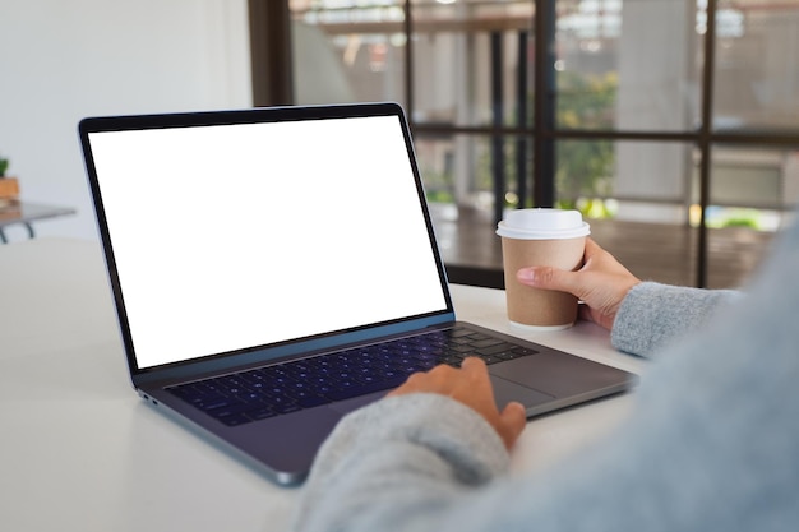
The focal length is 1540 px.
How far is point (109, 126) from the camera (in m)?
1.076
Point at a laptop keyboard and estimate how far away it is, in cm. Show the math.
Pixel: (338, 375)
Edge pixels: (172, 393), (532, 350)
Size in the image = sqrt((532 - 172)^2 + (393 - 350)^2) = 363 px
True size: about 24.4 cm
Depth = focal length * true size / size in the image = 1540 * 24.4 / 363 = 103.5 cm
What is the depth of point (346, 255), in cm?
115.4
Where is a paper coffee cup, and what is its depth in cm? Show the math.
Pixel: (541, 250)
Edge pixels: (537, 329), (544, 209)
Size in the image = sqrt((544 - 537)^2 + (329 - 209)^2) = 120 px
True size: about 9.3 cm
Depth = focal length * true size / size in the image = 1540 * 9.3 / 120 = 119.4 cm
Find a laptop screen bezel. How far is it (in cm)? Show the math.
Pixel: (272, 347)
Edge pixels: (91, 186), (451, 301)
Size in the image = sqrt((451 - 91)^2 + (301 - 186)^2) = 378 px
True size: about 27.2 cm
Depth = focal length * true size / size in the image = 1540 * 27.2 / 378 = 110.8 cm
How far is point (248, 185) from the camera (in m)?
1.125
